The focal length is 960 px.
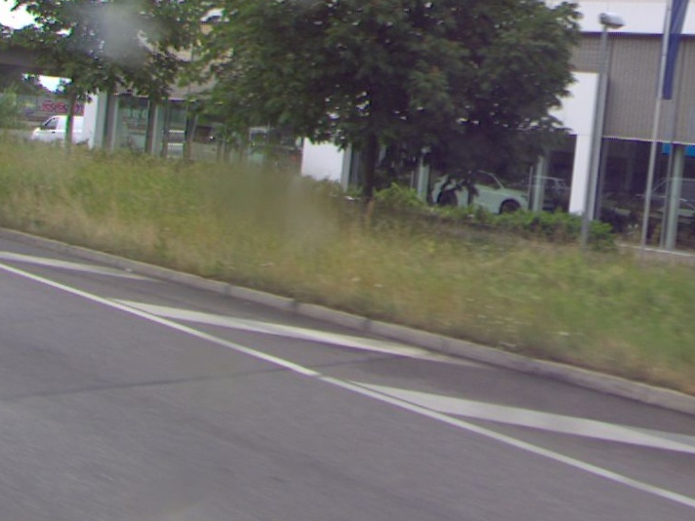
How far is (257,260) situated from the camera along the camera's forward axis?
1184cm

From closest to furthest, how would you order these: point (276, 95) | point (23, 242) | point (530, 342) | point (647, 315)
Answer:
point (530, 342)
point (647, 315)
point (23, 242)
point (276, 95)

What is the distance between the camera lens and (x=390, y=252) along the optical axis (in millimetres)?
12686

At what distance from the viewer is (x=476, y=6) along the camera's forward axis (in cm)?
1508

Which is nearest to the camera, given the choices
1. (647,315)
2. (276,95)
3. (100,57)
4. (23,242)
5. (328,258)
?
(647,315)

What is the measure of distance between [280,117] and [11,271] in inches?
193

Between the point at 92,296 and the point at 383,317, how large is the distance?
2672 millimetres

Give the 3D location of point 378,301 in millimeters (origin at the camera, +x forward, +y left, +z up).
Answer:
(9992, -336, -407)

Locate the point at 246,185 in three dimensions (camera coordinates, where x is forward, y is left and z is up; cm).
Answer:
(1704, 164, 123)

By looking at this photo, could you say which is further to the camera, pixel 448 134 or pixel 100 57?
pixel 100 57

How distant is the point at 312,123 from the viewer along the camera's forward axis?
18.4 meters

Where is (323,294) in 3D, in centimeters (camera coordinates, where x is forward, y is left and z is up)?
(1043, 21, -33)

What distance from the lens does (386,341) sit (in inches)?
355

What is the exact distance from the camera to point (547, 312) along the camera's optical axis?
368 inches

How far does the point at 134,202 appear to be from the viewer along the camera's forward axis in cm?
1459

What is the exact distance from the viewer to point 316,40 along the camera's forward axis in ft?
49.9

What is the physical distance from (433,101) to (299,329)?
6.00m

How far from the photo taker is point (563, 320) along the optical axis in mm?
8978

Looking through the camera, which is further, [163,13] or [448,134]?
[163,13]

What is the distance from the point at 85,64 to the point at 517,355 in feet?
54.4

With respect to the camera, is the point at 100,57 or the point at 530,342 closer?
the point at 530,342

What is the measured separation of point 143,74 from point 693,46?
14.7 m

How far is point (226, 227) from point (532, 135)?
5925mm
